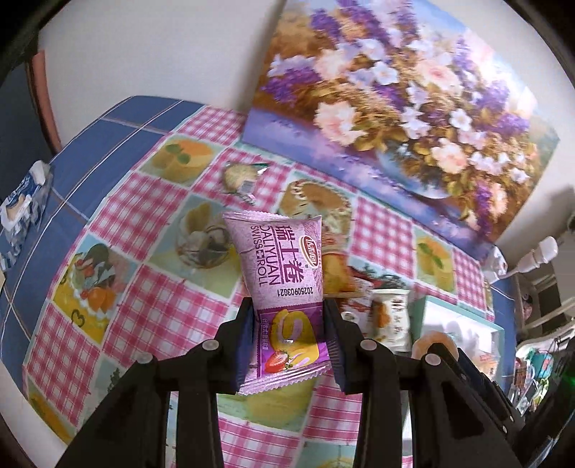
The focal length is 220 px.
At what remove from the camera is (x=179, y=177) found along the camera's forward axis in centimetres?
30.4

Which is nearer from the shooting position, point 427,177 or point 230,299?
point 230,299

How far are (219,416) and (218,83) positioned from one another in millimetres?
594

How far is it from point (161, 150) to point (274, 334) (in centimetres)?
38.2

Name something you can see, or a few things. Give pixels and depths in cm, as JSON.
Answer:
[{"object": "pink Swiss-roll packet", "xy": [284, 281], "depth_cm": 10.9}]

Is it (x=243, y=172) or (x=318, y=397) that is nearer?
(x=318, y=397)

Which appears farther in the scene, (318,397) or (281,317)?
(318,397)

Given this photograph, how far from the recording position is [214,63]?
13.51 inches

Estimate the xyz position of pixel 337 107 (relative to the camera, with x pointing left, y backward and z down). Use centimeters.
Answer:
(-8.1, -29.4, -22.1)

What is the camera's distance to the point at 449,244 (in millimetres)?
381

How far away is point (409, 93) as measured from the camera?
0.241 meters

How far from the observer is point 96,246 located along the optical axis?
220 millimetres

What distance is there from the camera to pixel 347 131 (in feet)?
1.035

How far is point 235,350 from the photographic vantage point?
75 mm

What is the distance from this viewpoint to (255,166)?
329 millimetres

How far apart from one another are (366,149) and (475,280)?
374 mm

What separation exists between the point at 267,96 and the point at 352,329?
1.200 ft

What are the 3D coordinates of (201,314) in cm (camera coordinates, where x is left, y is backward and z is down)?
(9.4, -22.3, 7.4)
